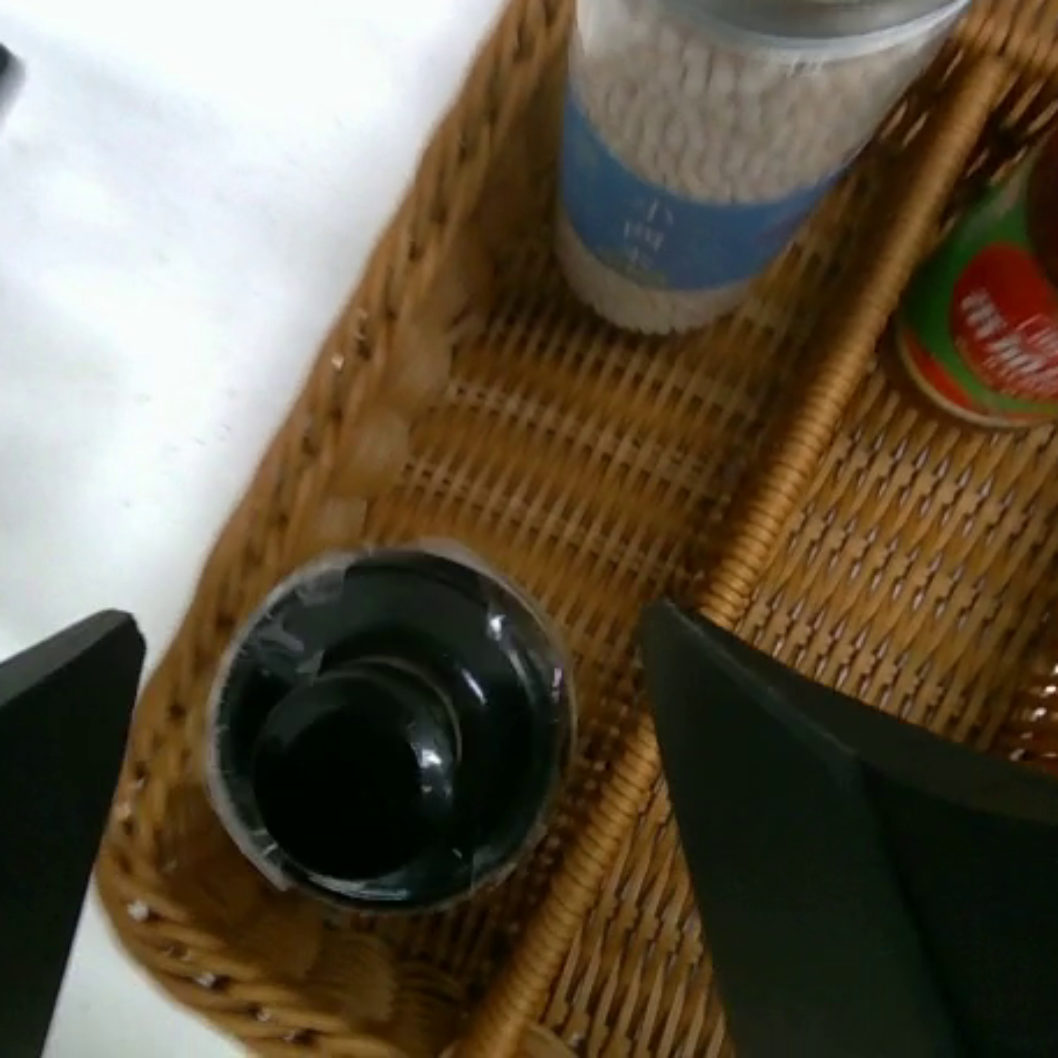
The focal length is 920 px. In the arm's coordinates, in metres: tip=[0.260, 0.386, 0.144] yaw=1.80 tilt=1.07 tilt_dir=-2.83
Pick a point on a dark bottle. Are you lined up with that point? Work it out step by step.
Dark bottle: pixel (388, 722)
Where the gripper would land if lowered straight down: (388, 627)
Gap right in the image ≈ 0.007 m
Gap up in the image ≈ -0.014 m
Image right, in the arm's axes = (cos(yaw), sin(yaw)) = (cos(1.80), sin(1.80)) = (-0.227, 0.974)
Image up, in the arm's axes = (-sin(yaw), cos(yaw)) = (-0.974, -0.227)
Move = gap right × image right + gap up × image up = 0.007 × (-0.227, 0.974) + (-0.014) × (-0.974, -0.227) = (0.012, 0.010) m
Target = tip + move = (0.260, 0.386) + (0.012, 0.010) = (0.272, 0.396) m
Length of the move = √(0.012² + 0.010²) = 0.016 m
Lined up (within 0.02 m)? 0.016 < 0.02, so yes
